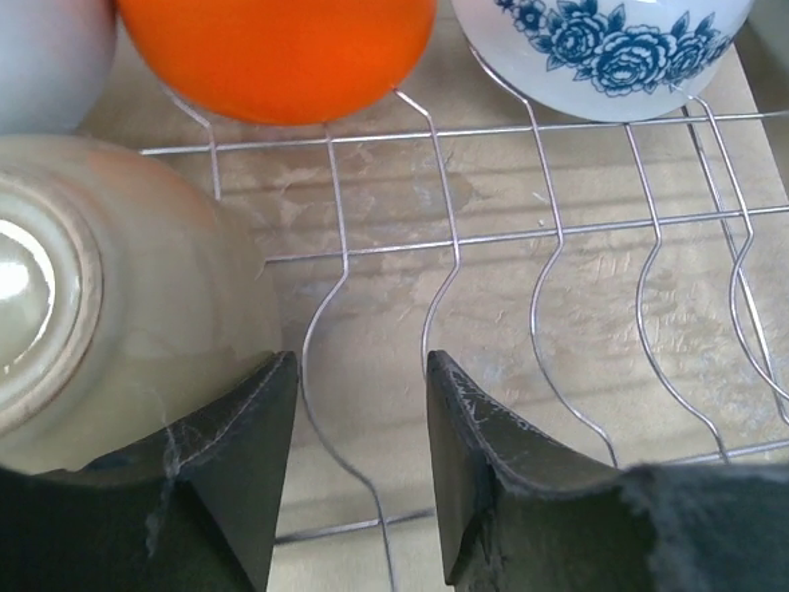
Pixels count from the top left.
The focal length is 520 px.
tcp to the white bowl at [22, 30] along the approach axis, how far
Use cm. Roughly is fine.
6 centimeters
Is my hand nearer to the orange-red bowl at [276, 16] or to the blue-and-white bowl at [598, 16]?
the orange-red bowl
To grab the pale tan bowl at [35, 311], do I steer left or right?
left
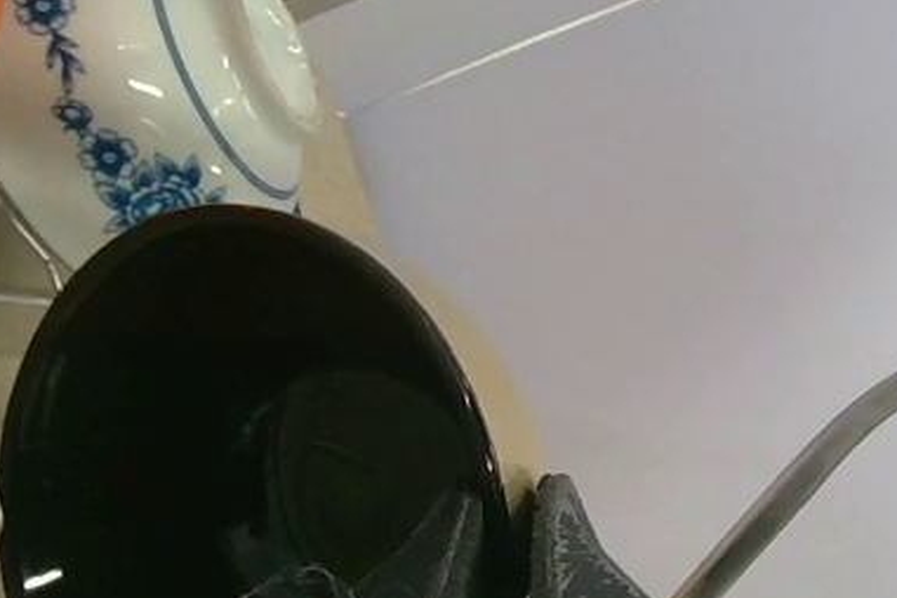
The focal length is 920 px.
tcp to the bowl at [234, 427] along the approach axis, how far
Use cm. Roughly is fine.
3 centimeters
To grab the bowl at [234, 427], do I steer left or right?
left
